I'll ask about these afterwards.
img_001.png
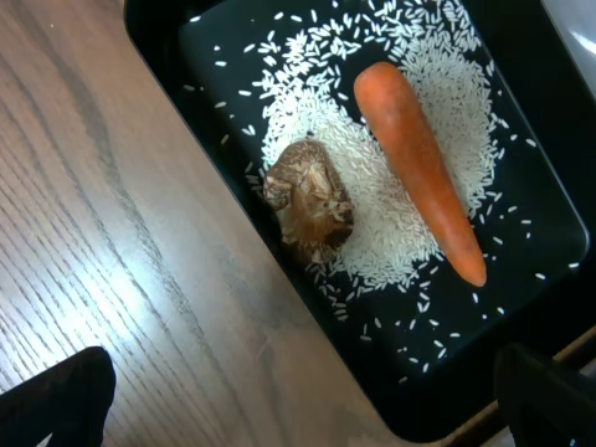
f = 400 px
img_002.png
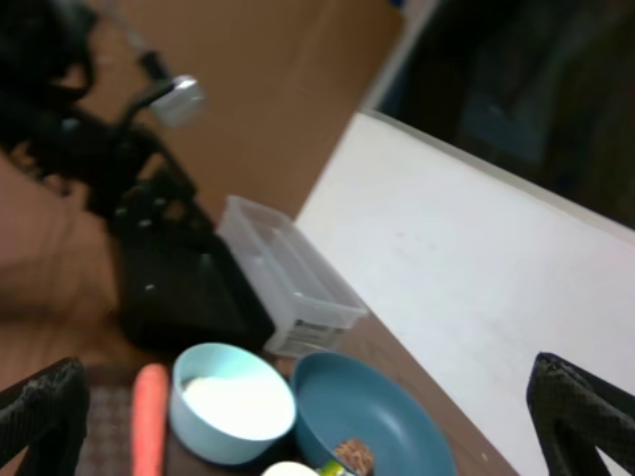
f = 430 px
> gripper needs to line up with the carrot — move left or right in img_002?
Left.
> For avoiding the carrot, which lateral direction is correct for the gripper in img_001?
Left.
